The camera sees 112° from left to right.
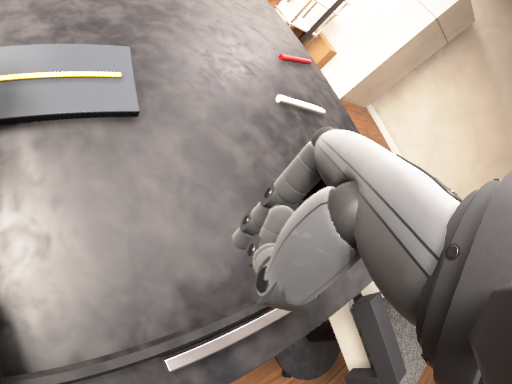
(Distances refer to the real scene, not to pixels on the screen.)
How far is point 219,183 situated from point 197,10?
0.470m

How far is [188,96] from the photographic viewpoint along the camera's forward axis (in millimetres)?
369

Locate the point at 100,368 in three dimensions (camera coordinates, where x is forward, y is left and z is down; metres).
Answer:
(0.149, 0.123, 0.140)

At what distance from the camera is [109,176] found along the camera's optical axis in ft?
0.824

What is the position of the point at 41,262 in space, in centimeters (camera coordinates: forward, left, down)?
(17.5, 19.4, 6.4)

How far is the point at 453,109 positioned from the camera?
7.763 feet

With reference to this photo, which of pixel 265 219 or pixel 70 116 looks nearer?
pixel 265 219

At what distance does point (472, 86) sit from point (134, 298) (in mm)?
3487

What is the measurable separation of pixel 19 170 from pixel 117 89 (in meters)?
0.160

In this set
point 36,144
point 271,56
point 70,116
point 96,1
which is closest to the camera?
point 36,144

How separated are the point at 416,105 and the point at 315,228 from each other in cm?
347.3

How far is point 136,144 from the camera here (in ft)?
0.940

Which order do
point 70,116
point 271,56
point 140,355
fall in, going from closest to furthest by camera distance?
1. point 140,355
2. point 70,116
3. point 271,56

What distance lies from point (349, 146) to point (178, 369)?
0.794 ft

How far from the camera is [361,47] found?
2.412 meters

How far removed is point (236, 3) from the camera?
0.660 m

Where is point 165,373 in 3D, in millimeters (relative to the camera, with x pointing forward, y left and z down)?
(195, 85, 170)

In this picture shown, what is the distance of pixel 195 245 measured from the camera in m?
0.276

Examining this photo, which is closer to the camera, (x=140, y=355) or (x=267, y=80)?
(x=140, y=355)

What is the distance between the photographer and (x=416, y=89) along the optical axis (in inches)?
105.52

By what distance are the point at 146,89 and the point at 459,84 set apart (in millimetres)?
3367

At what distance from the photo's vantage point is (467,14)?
1678 mm

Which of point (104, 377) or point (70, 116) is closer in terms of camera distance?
point (104, 377)
